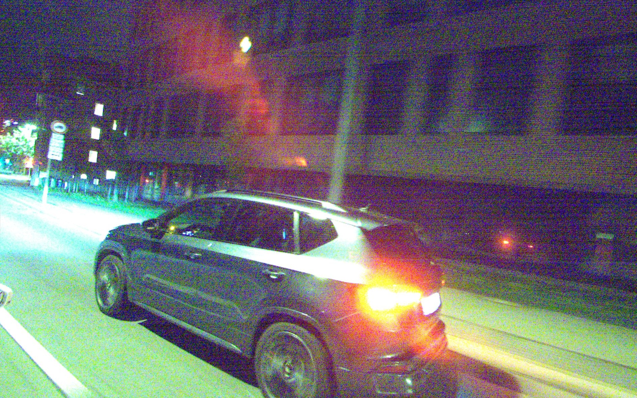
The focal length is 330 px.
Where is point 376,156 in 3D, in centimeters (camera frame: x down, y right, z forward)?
(-198, 226, 1310)

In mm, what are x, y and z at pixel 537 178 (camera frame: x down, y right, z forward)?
(-879, 6767, 10190)

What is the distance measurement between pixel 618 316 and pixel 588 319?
694 millimetres

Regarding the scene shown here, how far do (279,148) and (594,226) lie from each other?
13.2 meters

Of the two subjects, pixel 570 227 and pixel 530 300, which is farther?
pixel 570 227

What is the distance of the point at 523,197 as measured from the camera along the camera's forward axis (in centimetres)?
1202

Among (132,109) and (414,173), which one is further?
(132,109)

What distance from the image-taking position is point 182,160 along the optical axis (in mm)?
21304

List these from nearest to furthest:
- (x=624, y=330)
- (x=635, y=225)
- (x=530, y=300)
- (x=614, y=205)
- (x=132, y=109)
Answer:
(x=624, y=330) < (x=530, y=300) < (x=614, y=205) < (x=635, y=225) < (x=132, y=109)

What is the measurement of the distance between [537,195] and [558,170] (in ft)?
6.55

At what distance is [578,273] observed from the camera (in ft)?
36.2

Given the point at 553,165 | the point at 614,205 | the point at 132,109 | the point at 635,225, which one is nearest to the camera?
the point at 553,165

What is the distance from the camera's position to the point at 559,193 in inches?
448

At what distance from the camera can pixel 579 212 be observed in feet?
36.4

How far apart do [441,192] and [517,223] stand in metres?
3.68

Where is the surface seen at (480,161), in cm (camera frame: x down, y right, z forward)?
(-152, 543, 1105)

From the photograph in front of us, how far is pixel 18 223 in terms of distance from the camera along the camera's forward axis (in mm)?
9684

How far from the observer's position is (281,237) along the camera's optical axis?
3153 mm

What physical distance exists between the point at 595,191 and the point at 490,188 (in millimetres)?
3093

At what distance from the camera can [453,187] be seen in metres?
13.2

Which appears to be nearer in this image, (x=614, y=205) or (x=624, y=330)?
(x=624, y=330)

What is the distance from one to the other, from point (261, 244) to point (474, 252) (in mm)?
11881

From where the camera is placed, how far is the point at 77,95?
38346 millimetres
